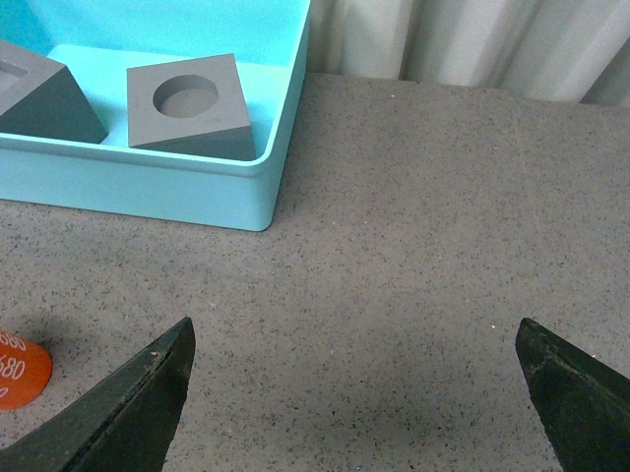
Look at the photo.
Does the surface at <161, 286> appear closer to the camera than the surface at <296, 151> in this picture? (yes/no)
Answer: Yes.
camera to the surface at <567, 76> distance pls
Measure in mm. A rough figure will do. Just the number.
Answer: 430
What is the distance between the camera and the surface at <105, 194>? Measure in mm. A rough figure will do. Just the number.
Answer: 312
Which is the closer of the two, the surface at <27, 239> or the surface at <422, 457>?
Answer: surface at <422, 457>
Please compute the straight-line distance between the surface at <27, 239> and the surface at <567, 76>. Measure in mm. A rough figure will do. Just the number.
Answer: 566
